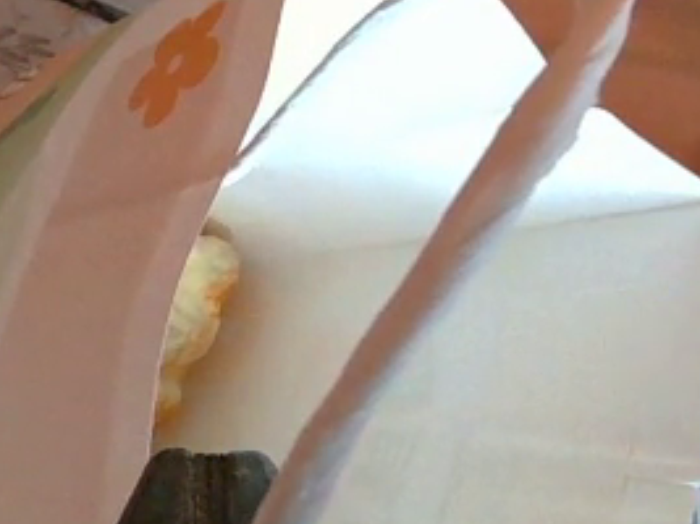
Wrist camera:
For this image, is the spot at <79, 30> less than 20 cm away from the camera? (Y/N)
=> N
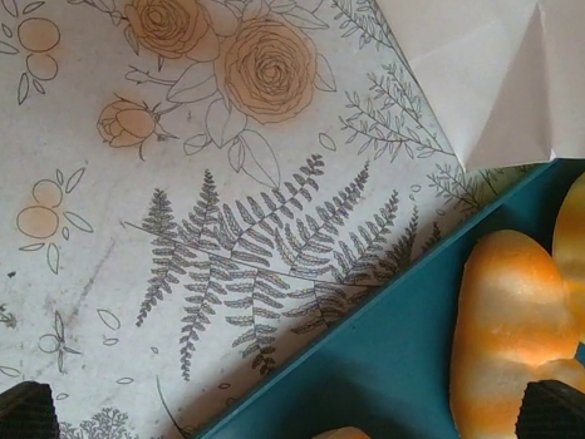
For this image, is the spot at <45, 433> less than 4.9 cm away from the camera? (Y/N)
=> N
